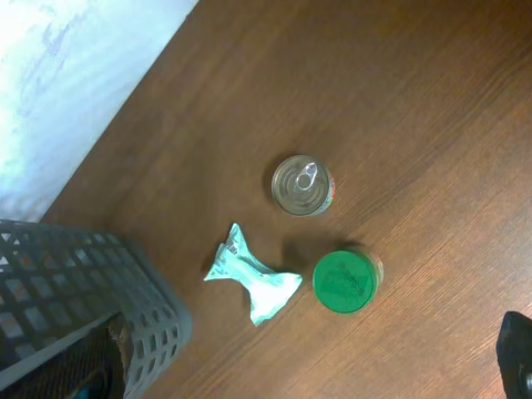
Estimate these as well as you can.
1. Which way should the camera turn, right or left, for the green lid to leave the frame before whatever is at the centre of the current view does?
left
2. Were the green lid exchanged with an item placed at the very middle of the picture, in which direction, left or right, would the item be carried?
right
